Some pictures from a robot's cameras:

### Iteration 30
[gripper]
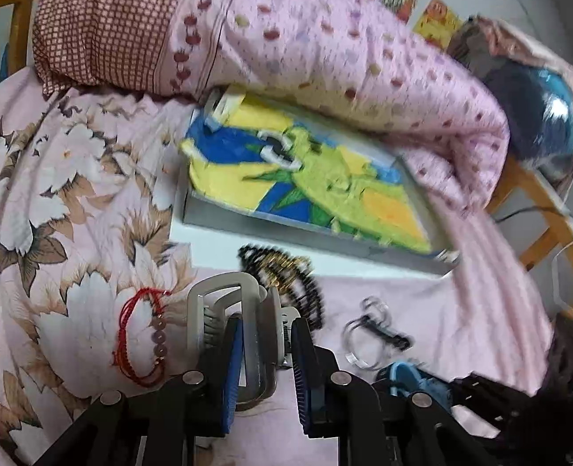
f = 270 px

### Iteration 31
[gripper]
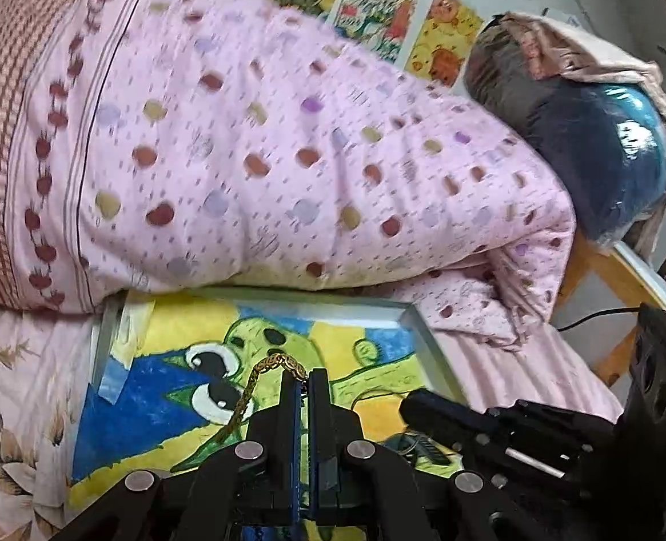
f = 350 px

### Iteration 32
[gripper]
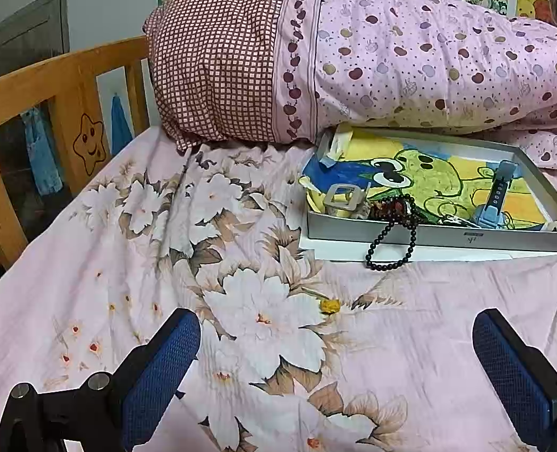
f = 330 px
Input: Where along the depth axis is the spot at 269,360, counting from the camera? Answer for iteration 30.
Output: approximately 10.1 cm
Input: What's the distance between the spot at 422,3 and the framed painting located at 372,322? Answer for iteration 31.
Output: approximately 108.6 cm
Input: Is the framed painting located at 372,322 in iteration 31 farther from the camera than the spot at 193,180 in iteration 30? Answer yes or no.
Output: yes
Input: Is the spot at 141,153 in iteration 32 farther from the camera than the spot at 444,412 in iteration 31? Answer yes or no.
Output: yes
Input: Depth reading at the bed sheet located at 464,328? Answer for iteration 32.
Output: approximately 23.6 cm
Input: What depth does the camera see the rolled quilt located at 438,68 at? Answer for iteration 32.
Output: approximately 39.6 cm
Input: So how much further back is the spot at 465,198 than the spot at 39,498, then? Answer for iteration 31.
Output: approximately 19.1 cm
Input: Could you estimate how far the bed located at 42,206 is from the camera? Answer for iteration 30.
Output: approximately 15.0 cm
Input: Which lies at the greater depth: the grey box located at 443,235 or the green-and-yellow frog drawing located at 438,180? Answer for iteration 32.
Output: the green-and-yellow frog drawing
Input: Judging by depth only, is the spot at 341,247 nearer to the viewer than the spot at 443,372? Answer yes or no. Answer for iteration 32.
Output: no
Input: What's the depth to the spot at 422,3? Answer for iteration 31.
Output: approximately 88.4 cm
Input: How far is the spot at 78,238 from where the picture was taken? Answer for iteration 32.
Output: approximately 32.4 cm
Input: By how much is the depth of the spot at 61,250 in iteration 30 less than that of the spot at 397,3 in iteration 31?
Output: 71.6 cm
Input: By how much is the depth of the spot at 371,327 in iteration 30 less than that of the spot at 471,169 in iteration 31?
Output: 11.2 cm
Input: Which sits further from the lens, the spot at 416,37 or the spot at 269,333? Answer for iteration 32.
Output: the spot at 416,37
